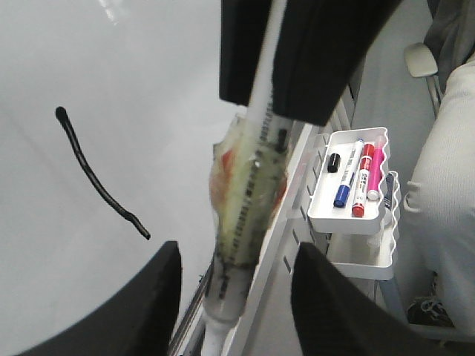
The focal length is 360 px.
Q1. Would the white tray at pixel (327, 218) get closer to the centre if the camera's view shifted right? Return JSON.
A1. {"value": "yes"}

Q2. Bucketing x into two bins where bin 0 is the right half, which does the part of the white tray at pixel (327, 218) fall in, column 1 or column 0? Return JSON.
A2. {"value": "column 0"}

